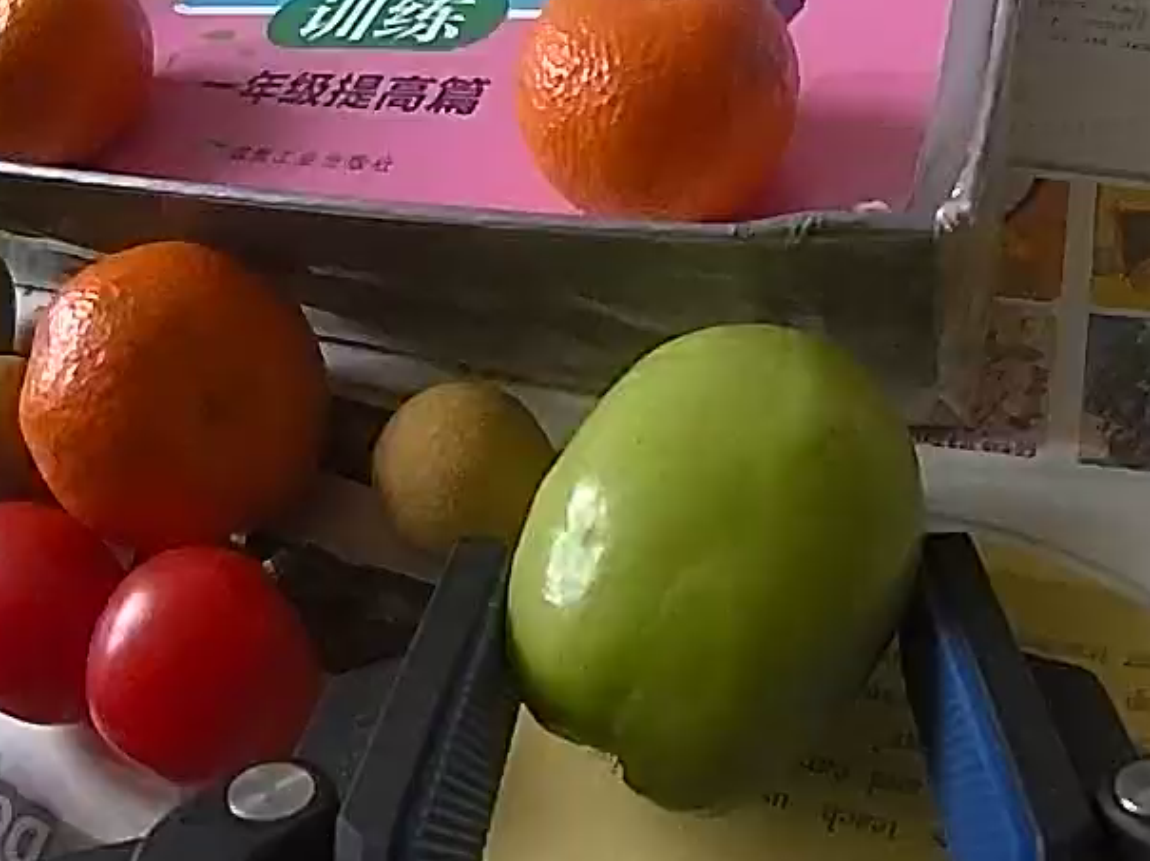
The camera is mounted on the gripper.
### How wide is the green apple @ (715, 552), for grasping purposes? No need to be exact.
approx. 4 centimetres

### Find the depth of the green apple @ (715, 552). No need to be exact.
approx. 10 centimetres

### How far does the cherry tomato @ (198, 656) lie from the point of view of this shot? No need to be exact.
approx. 12 centimetres

